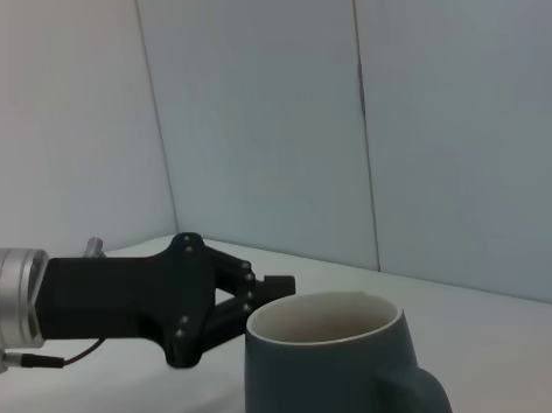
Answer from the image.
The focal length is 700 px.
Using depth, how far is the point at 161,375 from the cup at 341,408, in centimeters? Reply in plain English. Roughly 23.9 cm.
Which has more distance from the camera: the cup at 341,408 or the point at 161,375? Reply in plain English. That would be the point at 161,375.
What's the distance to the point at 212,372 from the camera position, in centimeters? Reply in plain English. About 53.3 cm from the camera.
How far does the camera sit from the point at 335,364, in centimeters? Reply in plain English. Somewhere near 33.7 cm.
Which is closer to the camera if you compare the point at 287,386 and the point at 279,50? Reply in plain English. The point at 287,386 sits closer.
